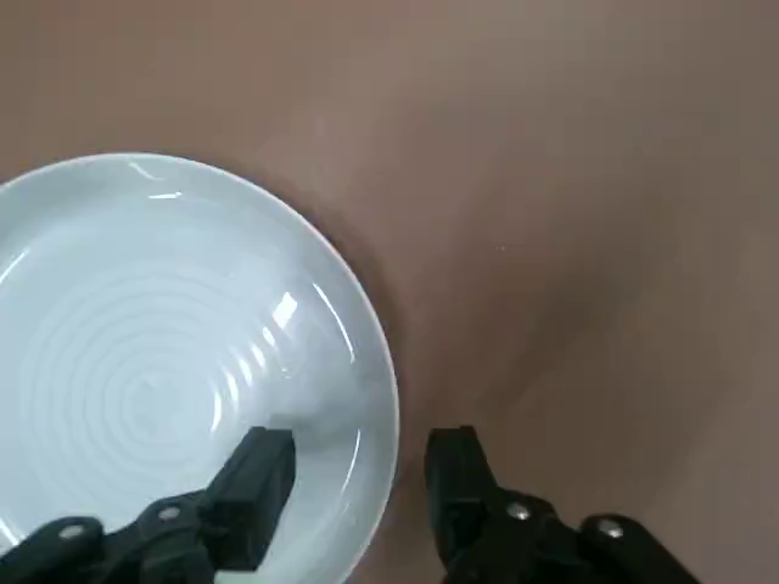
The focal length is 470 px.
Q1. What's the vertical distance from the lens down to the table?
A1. 17.7 cm.

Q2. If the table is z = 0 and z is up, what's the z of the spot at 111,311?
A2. 0.0 cm.

